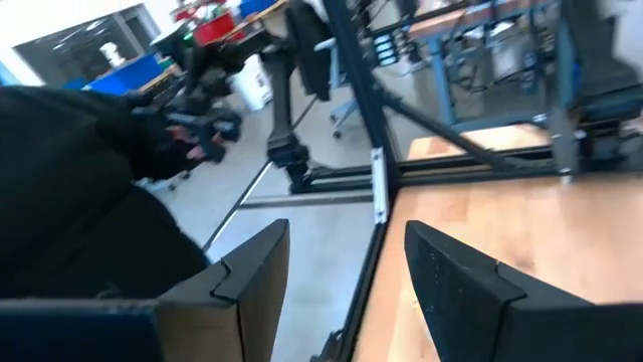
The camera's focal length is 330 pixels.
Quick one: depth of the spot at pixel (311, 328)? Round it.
151 centimeters.

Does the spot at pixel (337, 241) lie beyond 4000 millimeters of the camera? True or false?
False.

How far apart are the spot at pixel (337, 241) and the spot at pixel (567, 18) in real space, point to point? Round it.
154 centimeters.

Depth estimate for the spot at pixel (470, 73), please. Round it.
236 centimeters.

